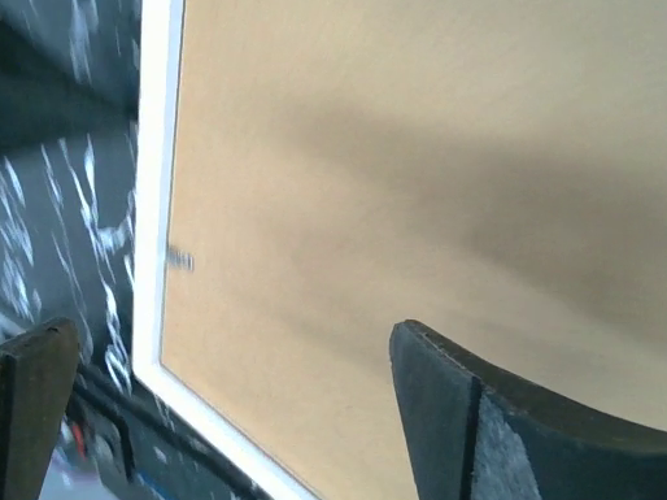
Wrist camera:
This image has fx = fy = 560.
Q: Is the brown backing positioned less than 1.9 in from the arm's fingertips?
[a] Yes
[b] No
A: b
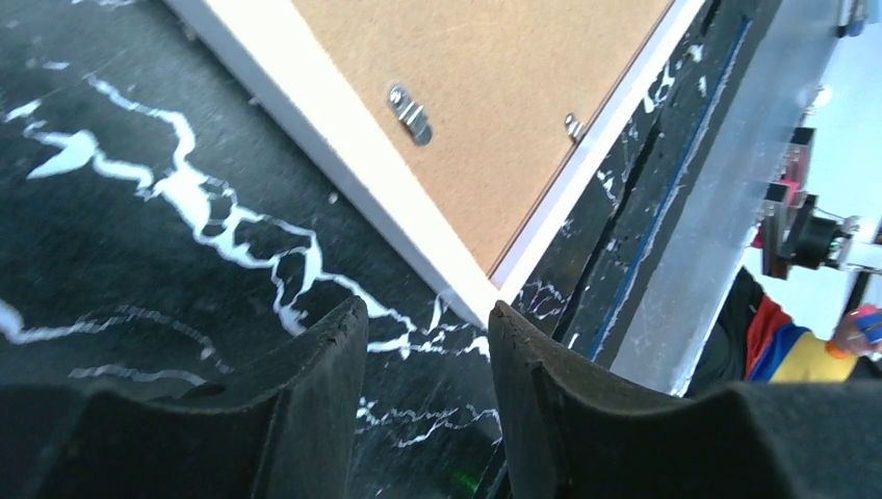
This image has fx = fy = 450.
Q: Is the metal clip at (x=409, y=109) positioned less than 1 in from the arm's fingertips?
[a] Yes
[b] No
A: b
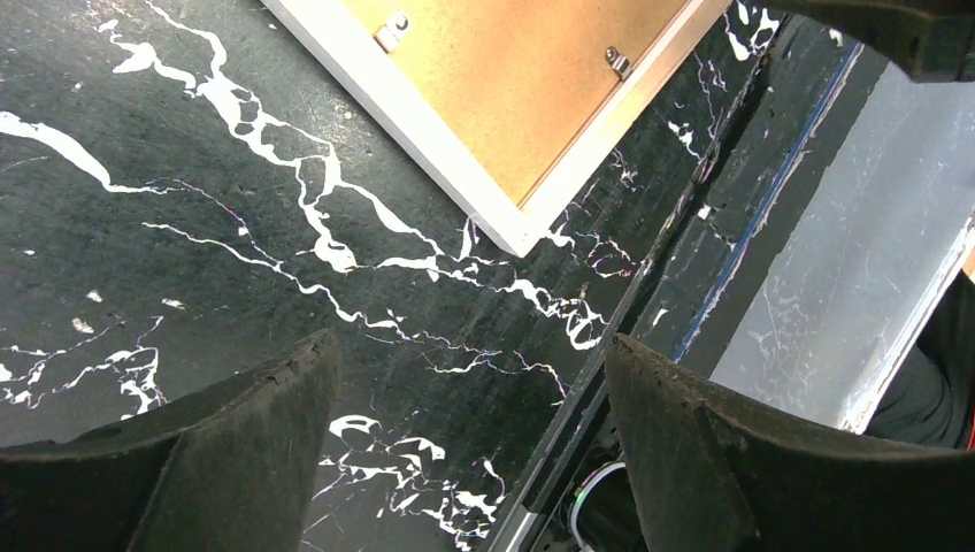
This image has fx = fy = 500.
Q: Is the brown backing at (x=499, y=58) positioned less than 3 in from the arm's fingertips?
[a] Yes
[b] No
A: b
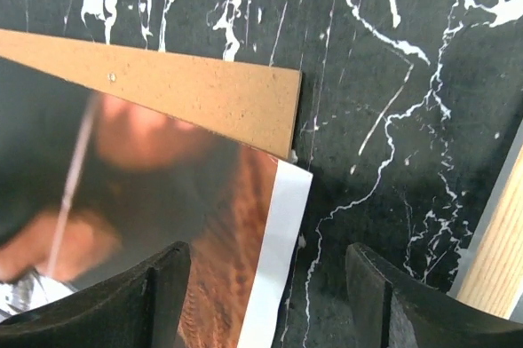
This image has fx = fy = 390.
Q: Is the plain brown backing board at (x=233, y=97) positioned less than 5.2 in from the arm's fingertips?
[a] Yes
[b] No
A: a
